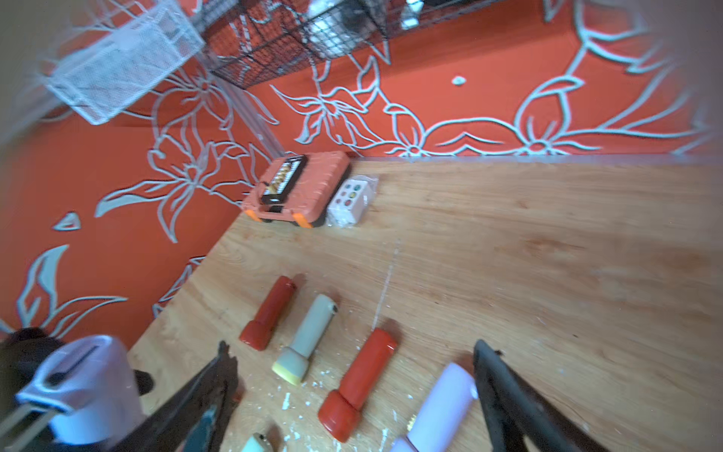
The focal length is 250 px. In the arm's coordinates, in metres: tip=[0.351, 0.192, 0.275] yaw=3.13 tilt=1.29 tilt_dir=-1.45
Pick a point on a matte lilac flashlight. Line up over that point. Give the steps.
Matte lilac flashlight: pixel (443, 411)
Spot straight below the gripper: (460, 450)
Gap right in the picture ≈ -0.005 m
Gap up in the picture ≈ 0.026 m
Picture right, in the arm's axes = (cos(yaw), sin(yaw)) = (cos(3.13), sin(3.13)) = (-1.000, 0.012)
Picture up, in the arm's axes = (-sin(yaw), cos(yaw)) = (-0.012, -1.000)
Move = gap right × picture right + gap up × picture up = -0.005 × (-1.000, 0.012) + 0.026 × (-0.012, -1.000) = (0.005, -0.026) m
Goal = tip + move = (0.351, 0.192) + (0.005, -0.026) = (0.356, 0.166) m
Distance to move = √(0.005² + (-0.026)²) = 0.026 m
Already lined up (within 0.02 m)? 0.026 ≥ 0.02, so no
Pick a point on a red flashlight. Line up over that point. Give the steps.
Red flashlight: pixel (340, 411)
Spot straight below the gripper: (460, 450)
Gap right in the picture ≈ -0.120 m
Gap up in the picture ≈ 0.033 m
Picture right, in the arm's axes = (cos(yaw), sin(yaw)) = (cos(3.13), sin(3.13)) = (-1.000, 0.012)
Picture up, in the arm's axes = (-sin(yaw), cos(yaw)) = (-0.012, -1.000)
Move = gap right × picture right + gap up × picture up = -0.120 × (-1.000, 0.012) + 0.033 × (-0.012, -1.000) = (0.120, -0.034) m
Goal = tip + move = (0.351, 0.192) + (0.120, -0.034) = (0.471, 0.158) m
Distance to move = √(0.120² + (-0.034)²) = 0.125 m
Already lined up (within 0.02 m)? 0.125 ≥ 0.02, so no
